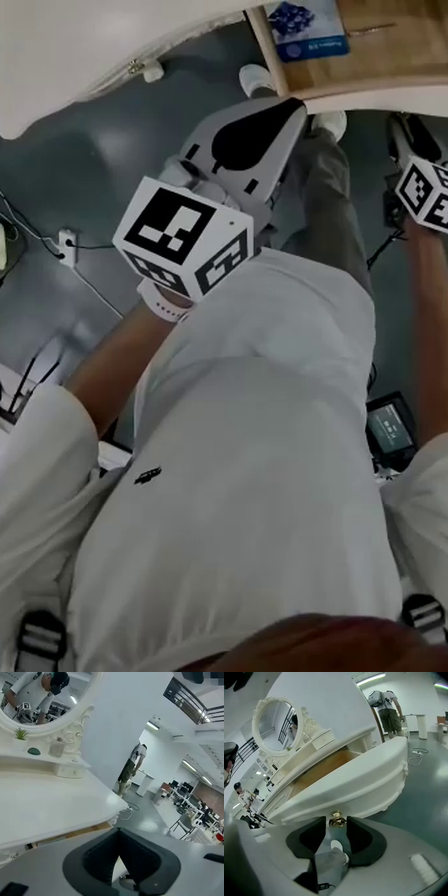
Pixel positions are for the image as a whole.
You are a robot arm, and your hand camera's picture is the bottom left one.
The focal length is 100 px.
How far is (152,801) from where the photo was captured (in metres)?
3.533

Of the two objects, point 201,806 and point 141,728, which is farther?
point 201,806

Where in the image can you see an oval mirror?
(44, 673)

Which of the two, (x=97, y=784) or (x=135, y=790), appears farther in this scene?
(x=135, y=790)

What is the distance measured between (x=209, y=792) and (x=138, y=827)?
15.478 feet

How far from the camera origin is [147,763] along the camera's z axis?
3.319 meters

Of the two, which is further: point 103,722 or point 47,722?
point 103,722

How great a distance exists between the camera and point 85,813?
1.122 ft

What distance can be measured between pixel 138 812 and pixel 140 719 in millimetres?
2004

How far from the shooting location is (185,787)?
4198 millimetres

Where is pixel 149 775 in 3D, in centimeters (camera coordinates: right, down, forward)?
(114.7, -25.1, 279.4)

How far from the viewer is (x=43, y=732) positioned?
369 millimetres

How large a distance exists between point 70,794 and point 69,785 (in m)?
0.068

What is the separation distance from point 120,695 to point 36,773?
0.801m

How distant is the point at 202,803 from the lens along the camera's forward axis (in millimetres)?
3644

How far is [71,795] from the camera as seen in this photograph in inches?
15.45

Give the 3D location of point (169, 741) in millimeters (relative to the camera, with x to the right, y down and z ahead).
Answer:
(2120, -1570, 3028)

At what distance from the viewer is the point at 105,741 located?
0.755 metres
